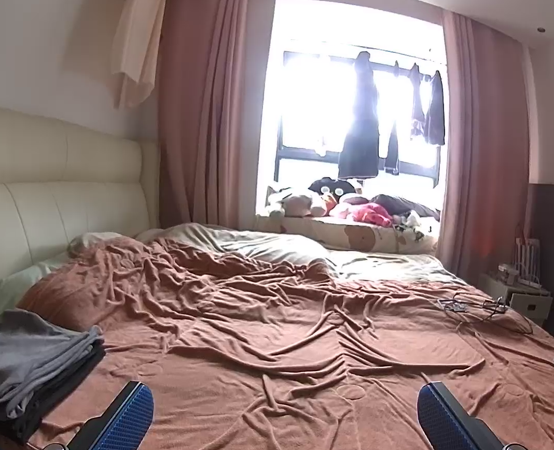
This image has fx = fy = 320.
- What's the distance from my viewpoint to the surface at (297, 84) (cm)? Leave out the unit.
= 247.3
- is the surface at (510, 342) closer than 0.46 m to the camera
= Nope.
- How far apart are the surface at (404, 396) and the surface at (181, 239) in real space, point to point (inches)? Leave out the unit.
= 46.4
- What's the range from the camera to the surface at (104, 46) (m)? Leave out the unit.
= 1.345
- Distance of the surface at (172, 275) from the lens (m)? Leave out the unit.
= 1.001
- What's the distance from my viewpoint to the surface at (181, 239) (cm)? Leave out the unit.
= 141.4
